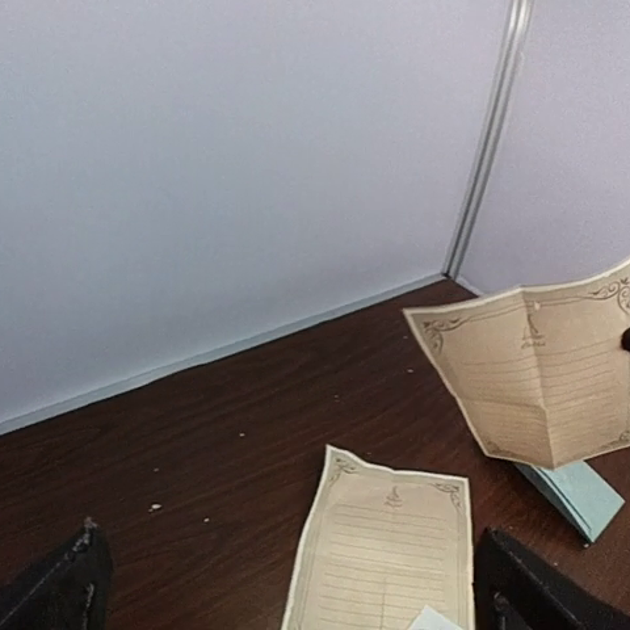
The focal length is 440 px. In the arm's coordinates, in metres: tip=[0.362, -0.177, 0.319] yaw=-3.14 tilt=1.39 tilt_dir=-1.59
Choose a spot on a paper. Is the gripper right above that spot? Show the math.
Paper: at (386, 541)
Where the gripper would land: below the image
Gap right in the image ≈ 0.128 m
Gap up in the image ≈ 0.171 m
Image right, in the arm's axes = (cos(yaw), sin(yaw)) = (cos(-3.14), sin(-3.14)) = (-1.000, -0.002)
Image up, in the arm's axes = (-sin(yaw), cos(yaw)) = (0.002, -1.000)
Move = gap right * image right + gap up * image up = 0.128 * (-1.000, -0.002) + 0.171 * (0.002, -1.000) = (-0.128, -0.171) m
Target = tip + move = (0.362, -0.177) + (-0.128, -0.171) = (0.234, -0.348) m
Distance to move = sqrt((-0.128)^2 + (-0.171)^2) = 0.214 m
Lined up (within 0.02 m)? 0.214 >= 0.02, so no
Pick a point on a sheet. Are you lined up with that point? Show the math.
Sheet: at (544, 381)
Where the gripper would land: below the image
Gap right in the image ≈ 0.207 m
Gap up in the image ≈ 0.186 m
Image right, in the arm's axes = (cos(yaw), sin(yaw)) = (cos(-3.14), sin(-3.14)) = (-1.000, -0.002)
Image up, in the arm's axes = (-sin(yaw), cos(yaw)) = (0.002, -1.000)
Move = gap right * image right + gap up * image up = 0.207 * (-1.000, -0.002) + 0.186 * (0.002, -1.000) = (-0.207, -0.186) m
Target = tip + move = (0.362, -0.177) + (-0.207, -0.186) = (0.155, -0.363) m
Distance to move = sqrt((-0.207)^2 + (-0.186)^2) = 0.278 m
Lined up (within 0.02 m)? 0.278 >= 0.02, so no
